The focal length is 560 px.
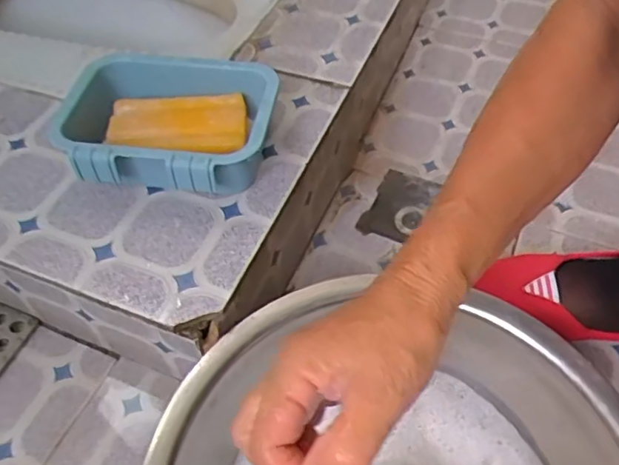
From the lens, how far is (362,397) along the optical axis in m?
0.248

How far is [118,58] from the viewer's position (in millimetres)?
508

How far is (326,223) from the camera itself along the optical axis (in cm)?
59.8

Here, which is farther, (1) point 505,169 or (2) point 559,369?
(2) point 559,369

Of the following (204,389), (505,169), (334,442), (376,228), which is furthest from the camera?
(376,228)

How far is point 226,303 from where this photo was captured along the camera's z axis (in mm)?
415

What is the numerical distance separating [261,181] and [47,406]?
26.7cm

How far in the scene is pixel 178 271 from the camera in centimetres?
43.2

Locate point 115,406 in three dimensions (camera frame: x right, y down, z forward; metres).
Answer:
(-0.166, 0.148, 0.478)

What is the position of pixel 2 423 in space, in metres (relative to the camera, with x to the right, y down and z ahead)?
(-0.258, 0.161, 0.470)

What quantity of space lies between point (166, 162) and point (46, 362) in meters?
0.226

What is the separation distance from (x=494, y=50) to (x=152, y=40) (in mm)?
503

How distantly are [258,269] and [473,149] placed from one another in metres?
0.213

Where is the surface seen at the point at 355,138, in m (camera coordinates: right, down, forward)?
(0.054, -0.110, 0.660)

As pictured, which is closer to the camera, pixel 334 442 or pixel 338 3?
pixel 334 442

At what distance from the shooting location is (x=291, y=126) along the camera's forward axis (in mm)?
536

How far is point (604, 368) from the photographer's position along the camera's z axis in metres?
0.497

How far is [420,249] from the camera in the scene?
0.942 feet

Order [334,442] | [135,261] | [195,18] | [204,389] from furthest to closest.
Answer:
[195,18] > [135,261] > [204,389] > [334,442]

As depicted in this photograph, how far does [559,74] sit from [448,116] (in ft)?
1.281

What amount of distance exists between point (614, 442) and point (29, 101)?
0.594 metres

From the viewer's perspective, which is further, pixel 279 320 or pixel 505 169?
pixel 279 320

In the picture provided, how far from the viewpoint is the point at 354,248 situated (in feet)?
1.904
